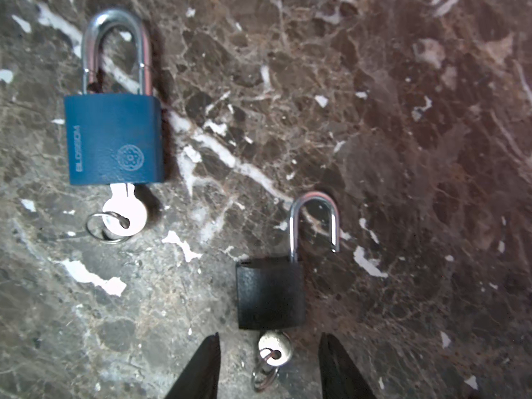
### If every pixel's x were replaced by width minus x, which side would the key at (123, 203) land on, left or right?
Right.

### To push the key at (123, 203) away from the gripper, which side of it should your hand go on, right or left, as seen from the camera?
Right.

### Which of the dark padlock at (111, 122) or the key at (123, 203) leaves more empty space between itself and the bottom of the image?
The dark padlock.

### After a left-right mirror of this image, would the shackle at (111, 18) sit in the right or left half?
Right.

